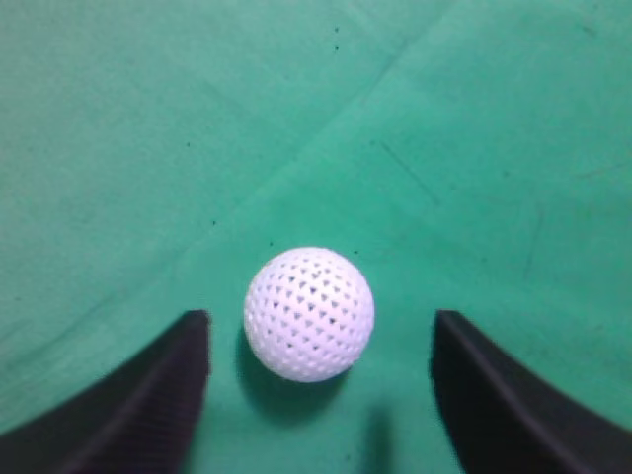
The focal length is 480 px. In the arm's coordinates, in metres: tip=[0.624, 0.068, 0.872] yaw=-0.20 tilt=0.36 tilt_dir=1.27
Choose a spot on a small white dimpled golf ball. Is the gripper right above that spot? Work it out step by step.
Small white dimpled golf ball: at (310, 310)
Spot straight below the gripper: (322, 335)
Gap right in the image ≈ -0.003 m
Gap up in the image ≈ 0.006 m
Image right, in the arm's axes = (cos(yaw), sin(yaw)) = (cos(-0.20), sin(-0.20)) = (0.980, -0.199)
Image up, in the arm's axes = (-sin(yaw), cos(yaw)) = (0.199, 0.980)
Move = gap right × image right + gap up × image up = -0.003 × (0.980, -0.199) + 0.006 × (0.199, 0.980) = (-0.002, 0.006) m
New position = tip + move = (0.624, 0.068) + (-0.002, 0.006) = (0.622, 0.074) m
Distance to move = √((-0.002)² + 0.006²) = 0.006 m
Lined up (within 0.02 m)? 0.006 < 0.02, so yes
